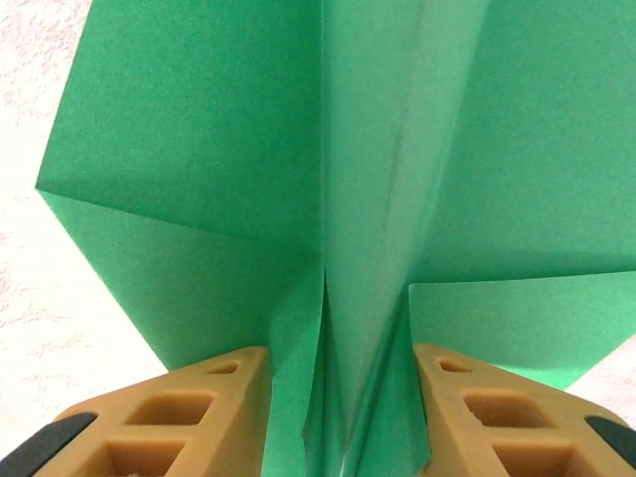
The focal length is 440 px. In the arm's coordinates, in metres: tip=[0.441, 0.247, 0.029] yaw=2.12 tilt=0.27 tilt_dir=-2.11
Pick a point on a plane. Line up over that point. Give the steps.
Plane: at (318, 132)
Spot straight below the gripper: (340, 365)
Gap right in the picture ≈ -0.006 m
Gap up in the picture ≈ 0.048 m
Picture right, in the arm's axes = (cos(yaw), sin(yaw)) = (cos(2.12), sin(2.12)) = (-0.522, 0.853)
Picture up, in the arm's axes = (-sin(yaw), cos(yaw)) = (-0.853, -0.522)
Move = gap right * picture right + gap up * picture up = -0.006 * (-0.522, 0.853) + 0.048 * (-0.853, -0.522) = (-0.038, -0.030) m
Goal = tip + move = (0.441, 0.247) + (-0.038, -0.030) = (0.403, 0.217) m
Distance to move = sqrt((-0.038)^2 + (-0.030)^2) = 0.048 m
Already lined up (within 0.02 m)? 0.048 >= 0.02, so no
